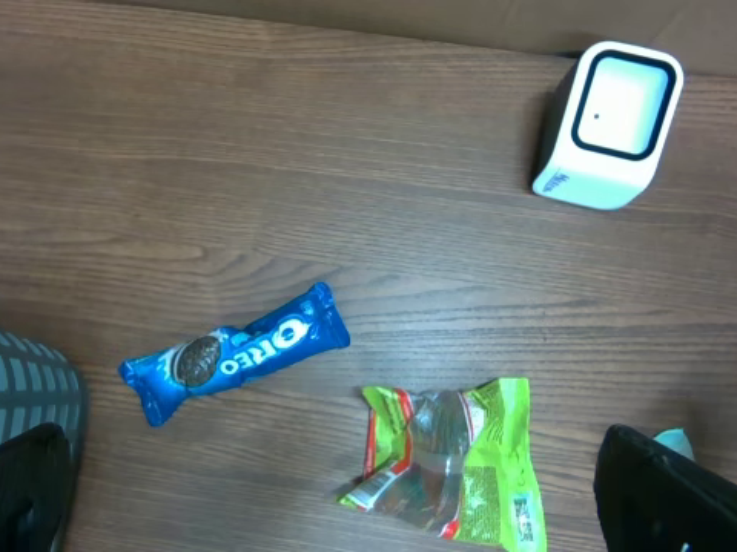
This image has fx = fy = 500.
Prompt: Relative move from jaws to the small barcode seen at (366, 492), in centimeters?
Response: right by 3.1 centimeters, then down by 25.7 centimeters, then forward by 20.9 centimeters

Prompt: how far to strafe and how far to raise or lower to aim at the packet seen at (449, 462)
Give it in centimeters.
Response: right by 9.5 centimeters, then down by 22.8 centimeters

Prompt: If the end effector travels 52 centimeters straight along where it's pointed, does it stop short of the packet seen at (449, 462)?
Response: no

